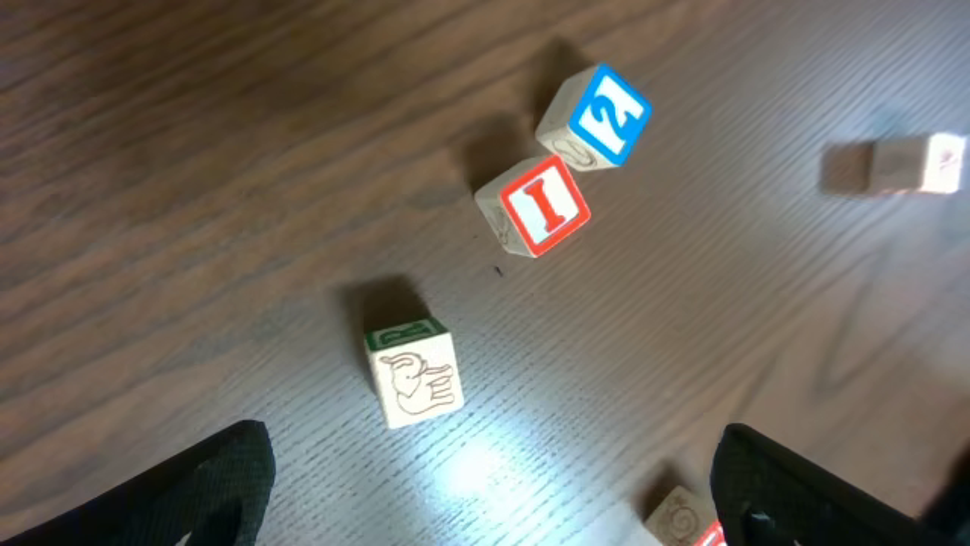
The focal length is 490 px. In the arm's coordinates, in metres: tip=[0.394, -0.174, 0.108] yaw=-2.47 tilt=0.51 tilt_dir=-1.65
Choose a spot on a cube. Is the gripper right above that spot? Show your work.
Cube: at (409, 348)
Spot straight below the gripper: (399, 348)
Error right in the image ~ 0.004 m
Error up in the image ~ 0.000 m
Image right, in the arm's axes = (cos(yaw), sin(yaw)) = (cos(-2.47), sin(-2.47)) = (-0.783, -0.622)
Image up, in the arm's axes = (-sin(yaw), cos(yaw)) = (0.622, -0.783)
Move = error right * image right + error up * image up = 0.004 * (-0.783, -0.622) + 0.000 * (0.622, -0.783) = (-0.003, -0.002) m
Target = tip + move = (0.394, -0.174) + (-0.003, -0.002) = (0.391, -0.176) m
Length of the move = sqrt((-0.003)**2 + (-0.002)**2) = 0.004 m
Lined up (within 0.02 m)? 0.004 < 0.02, so yes
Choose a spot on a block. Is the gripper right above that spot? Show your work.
Block: at (597, 114)
Spot straight below the gripper: (399, 348)
Error right in the image ~ 0.076 m
Error up in the image ~ 0.086 m
Image right, in the arm's axes = (cos(yaw), sin(yaw)) = (cos(-2.47), sin(-2.47)) = (-0.783, -0.622)
Image up, in the arm's axes = (-sin(yaw), cos(yaw)) = (0.622, -0.783)
Move = error right * image right + error up * image up = 0.076 * (-0.783, -0.622) + 0.086 * (0.622, -0.783) = (-0.006, -0.115) m
Target = tip + move = (0.394, -0.174) + (-0.006, -0.115) = (0.388, -0.289) m
Length of the move = sqrt((-0.006)**2 + (-0.115)**2) = 0.115 m
Lined up (within 0.02 m)? 0.115 >= 0.02, so no
